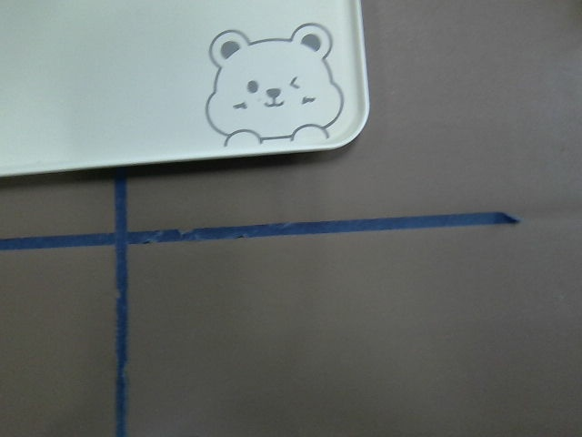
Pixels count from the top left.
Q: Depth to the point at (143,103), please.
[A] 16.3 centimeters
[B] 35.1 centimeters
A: B
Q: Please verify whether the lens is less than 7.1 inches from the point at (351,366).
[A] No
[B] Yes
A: A
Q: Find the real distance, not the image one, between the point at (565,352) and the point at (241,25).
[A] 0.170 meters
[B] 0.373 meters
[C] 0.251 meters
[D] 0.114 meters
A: B
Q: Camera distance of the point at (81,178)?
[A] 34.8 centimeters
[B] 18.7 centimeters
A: A
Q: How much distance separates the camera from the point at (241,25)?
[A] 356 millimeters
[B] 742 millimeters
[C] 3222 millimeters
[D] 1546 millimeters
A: A
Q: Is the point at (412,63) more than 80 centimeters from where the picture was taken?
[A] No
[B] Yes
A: A
